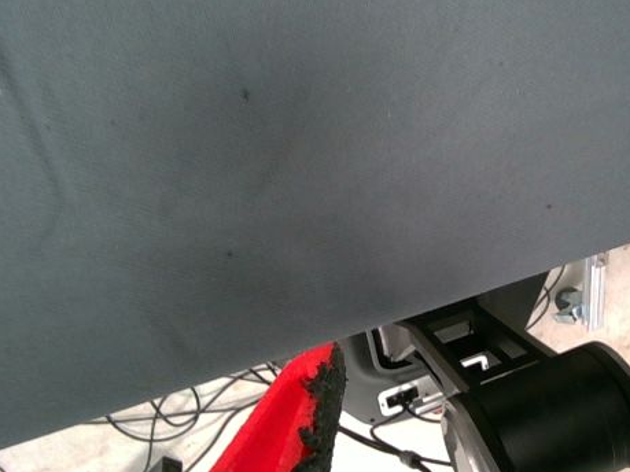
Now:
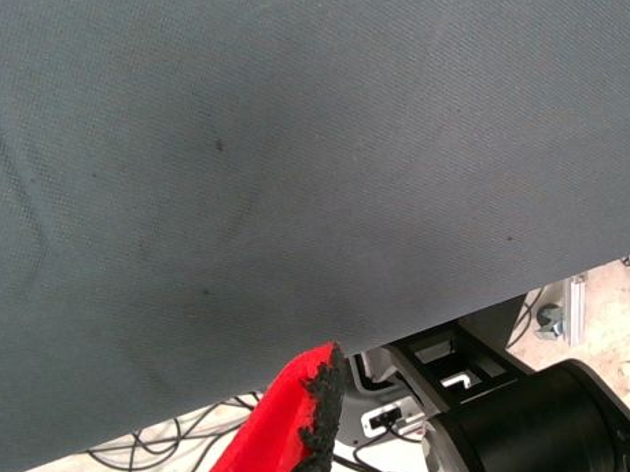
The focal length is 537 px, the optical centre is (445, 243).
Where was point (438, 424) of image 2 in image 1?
[458, 403]
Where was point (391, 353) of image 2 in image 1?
[410, 332]
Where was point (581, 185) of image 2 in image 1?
[626, 151]
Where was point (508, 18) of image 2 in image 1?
out of view
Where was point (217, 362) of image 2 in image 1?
[240, 329]
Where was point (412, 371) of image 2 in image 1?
[431, 350]
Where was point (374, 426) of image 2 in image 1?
[390, 404]
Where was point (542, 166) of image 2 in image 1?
[587, 129]
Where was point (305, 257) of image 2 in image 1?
[334, 219]
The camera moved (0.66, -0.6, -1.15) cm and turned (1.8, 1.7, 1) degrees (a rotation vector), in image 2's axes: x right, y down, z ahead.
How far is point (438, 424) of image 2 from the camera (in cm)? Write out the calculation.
Same point in image 1: (458, 403)
Lens distortion: small
With the camera's turn undone = (458, 403) rotated by (-1.8, -1.7, -1) degrees = (445, 421)
Disparity in x = 445 - 438 = 7 px, too small to triangulate
Depth: about 49.6 cm
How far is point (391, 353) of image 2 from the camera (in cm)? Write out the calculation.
Same point in image 1: (410, 332)
Lens distortion: small
With the camera's turn undone = (410, 332) rotated by (-1.8, -1.7, -1) degrees = (395, 350)
Disparity in x = 395 - 391 = 4 px, too small to triangulate
Depth: about 74.2 cm
